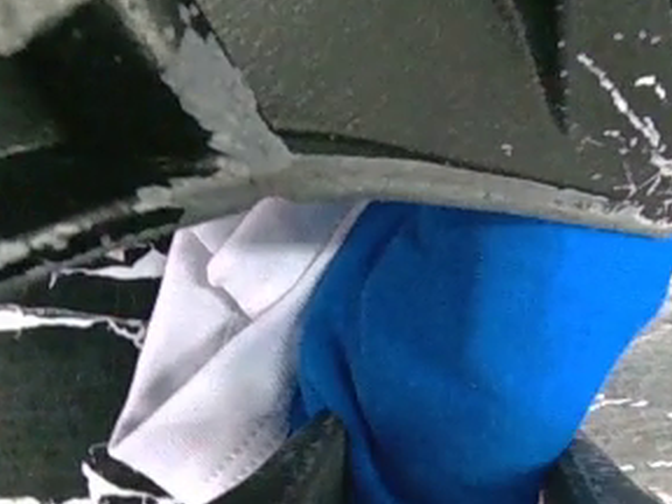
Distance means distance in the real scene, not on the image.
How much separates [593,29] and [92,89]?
5.7 centimetres

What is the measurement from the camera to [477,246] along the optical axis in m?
0.118

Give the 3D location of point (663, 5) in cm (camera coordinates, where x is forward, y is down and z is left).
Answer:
(10.4, -2.9, -3.8)

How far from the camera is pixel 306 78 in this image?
79mm

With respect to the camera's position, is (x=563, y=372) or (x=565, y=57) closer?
(x=565, y=57)

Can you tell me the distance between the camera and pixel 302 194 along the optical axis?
0.075 metres

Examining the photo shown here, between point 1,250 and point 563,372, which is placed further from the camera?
point 563,372

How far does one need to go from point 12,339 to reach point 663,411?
12.2 centimetres

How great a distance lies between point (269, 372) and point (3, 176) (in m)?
0.103

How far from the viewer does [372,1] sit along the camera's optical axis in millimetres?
80

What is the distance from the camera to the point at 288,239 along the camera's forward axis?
0.512 ft

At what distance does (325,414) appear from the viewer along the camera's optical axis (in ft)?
0.466

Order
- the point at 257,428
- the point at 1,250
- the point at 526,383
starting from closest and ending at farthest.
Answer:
the point at 1,250
the point at 526,383
the point at 257,428

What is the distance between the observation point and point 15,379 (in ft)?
0.562

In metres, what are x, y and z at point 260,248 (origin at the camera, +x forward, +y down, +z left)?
(0.158, 0.000, 0.012)

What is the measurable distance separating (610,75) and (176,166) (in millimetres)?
58

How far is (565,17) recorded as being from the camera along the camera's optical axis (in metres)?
0.093

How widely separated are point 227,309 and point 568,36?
0.287ft

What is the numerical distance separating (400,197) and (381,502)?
63mm

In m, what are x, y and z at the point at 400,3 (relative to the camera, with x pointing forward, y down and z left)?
(0.082, -0.022, -0.006)

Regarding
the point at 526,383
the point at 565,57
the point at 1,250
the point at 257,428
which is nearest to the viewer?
the point at 1,250

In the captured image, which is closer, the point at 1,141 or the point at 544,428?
the point at 1,141

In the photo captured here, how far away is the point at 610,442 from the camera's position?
170mm
